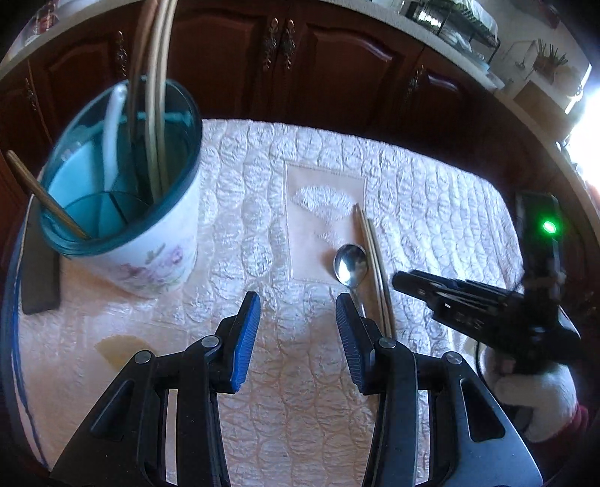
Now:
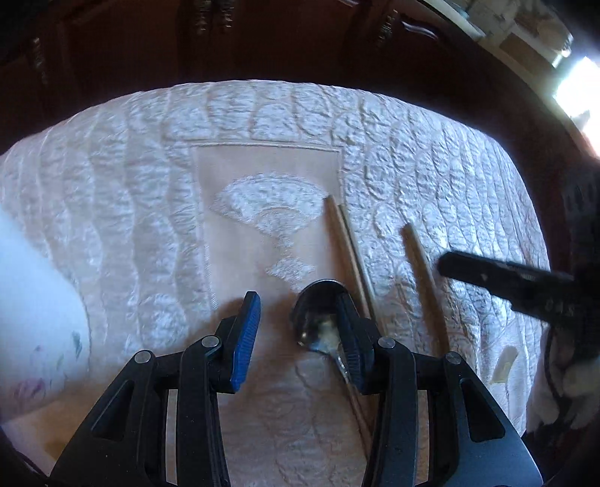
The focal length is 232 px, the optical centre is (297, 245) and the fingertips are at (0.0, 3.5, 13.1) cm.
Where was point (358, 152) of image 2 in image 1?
[375, 182]
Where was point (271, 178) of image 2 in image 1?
[325, 189]
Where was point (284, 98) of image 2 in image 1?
[337, 145]
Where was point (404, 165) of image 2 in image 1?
[404, 193]
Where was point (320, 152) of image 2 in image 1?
[354, 179]
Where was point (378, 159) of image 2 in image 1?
[387, 187]
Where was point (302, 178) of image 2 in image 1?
[342, 192]
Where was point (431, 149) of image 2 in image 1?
[425, 184]
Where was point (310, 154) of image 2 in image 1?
[348, 179]
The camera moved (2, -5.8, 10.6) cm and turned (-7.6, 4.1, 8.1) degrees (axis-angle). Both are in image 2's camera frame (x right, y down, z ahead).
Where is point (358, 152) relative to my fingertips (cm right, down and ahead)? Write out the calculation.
In image 1: (375, 182)
Lens distortion: too large to triangulate
Depth ≈ 15.8 cm
Right of the camera ≈ 4.5 cm
Down from the camera ≈ -6.9 cm
From the fingertips = (right, down, depth) - fingertips = (4.5, -6.9, 15.8) - (0.0, 3.5, 13.1) = (4.5, -10.4, 2.7) cm
Between the fingers? no
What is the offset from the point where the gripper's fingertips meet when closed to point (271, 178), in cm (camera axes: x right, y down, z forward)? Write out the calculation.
In image 1: (325, 189)
Lens distortion: too large to triangulate
Depth ≈ 14.2 cm
Right of the camera = (x - centre x) * depth / focal length = (271 - 297) * 14.2 / 232 = -1.6 cm
Down from the camera = (y - centre y) * depth / focal length = (178 - 245) * 14.2 / 232 = -4.1 cm
From the fingertips = (right, down, depth) - fingertips = (-1.6, -4.1, 14.2) - (0.0, 3.5, 13.1) = (-1.6, -7.6, 1.1) cm
Between the fingers? no
